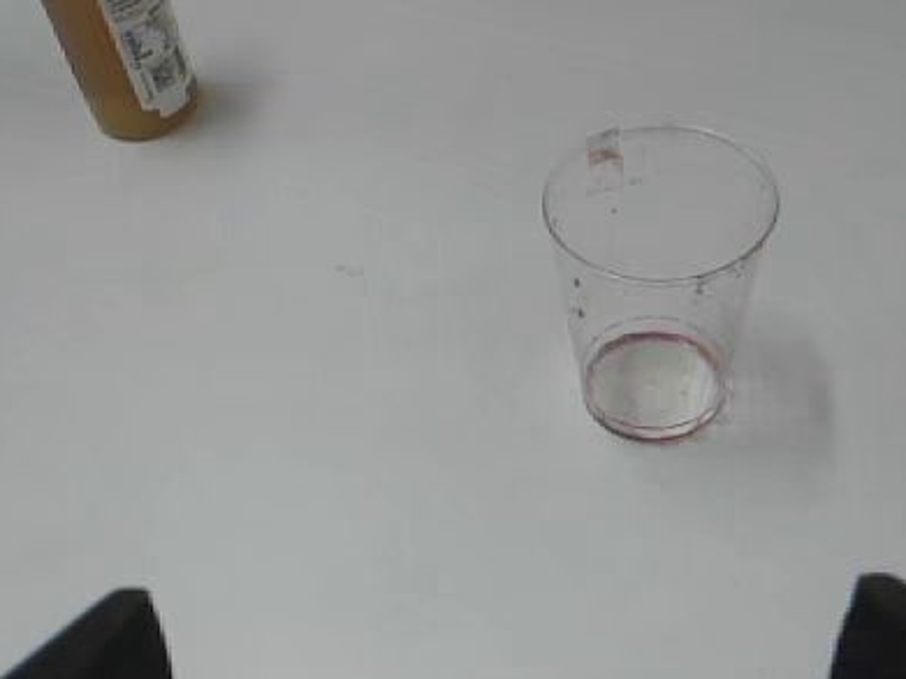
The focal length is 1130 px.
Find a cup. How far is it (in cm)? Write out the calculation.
Location: (659, 214)
Opposite edges: (601, 423), (682, 125)
Size in pixels = √((682 − 601)² + (423 − 125)²) = 309 px
True size ≈ 10.3 cm
Depth = focal length × true size / size in pixels = 1130 × 10.3 / 309 = 37.7 cm
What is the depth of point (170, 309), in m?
0.459
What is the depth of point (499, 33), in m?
0.555
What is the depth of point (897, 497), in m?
0.381
